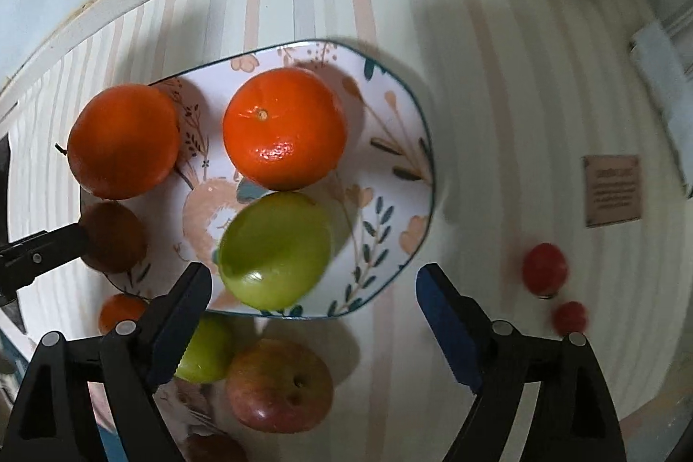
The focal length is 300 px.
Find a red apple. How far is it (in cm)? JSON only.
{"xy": [279, 385], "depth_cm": 12.5}
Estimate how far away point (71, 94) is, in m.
0.260
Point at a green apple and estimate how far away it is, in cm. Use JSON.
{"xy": [276, 250], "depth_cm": 12.5}
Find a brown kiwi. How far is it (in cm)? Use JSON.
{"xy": [115, 237], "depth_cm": 16.7}
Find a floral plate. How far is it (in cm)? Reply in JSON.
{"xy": [406, 130], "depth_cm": 14.4}
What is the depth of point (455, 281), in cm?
15.4
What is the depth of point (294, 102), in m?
0.125
